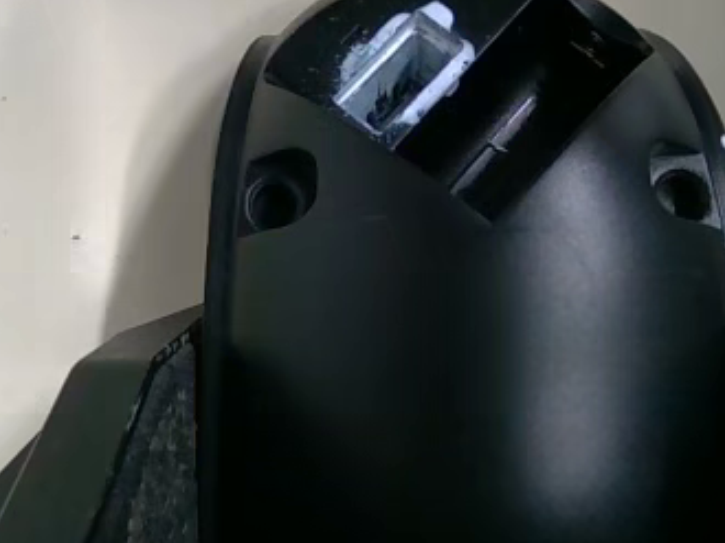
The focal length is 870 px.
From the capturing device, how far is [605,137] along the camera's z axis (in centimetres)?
8.8

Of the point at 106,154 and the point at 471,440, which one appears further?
the point at 106,154

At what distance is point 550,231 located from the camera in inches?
3.32

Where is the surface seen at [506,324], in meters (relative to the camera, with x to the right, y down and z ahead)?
(0.014, 0.005, 0.082)

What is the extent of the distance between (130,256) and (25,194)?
0.017 meters

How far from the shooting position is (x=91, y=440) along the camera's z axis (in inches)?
2.59

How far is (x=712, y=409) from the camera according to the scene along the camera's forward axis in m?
0.082

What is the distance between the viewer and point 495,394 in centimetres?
8.0

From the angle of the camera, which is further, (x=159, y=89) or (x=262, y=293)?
(x=159, y=89)

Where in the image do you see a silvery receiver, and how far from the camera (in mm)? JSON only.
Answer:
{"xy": [398, 73], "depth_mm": 93}

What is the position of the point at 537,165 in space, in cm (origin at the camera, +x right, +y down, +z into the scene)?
(1.8, -1.1, 8.7)

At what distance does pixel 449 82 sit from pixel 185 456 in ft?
0.154

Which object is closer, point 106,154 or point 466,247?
point 466,247

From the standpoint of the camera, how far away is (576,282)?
0.083 m

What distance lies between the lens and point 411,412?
8.0cm

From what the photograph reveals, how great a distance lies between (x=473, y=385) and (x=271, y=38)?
0.048 metres

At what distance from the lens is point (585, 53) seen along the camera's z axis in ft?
0.311

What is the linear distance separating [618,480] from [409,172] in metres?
0.035
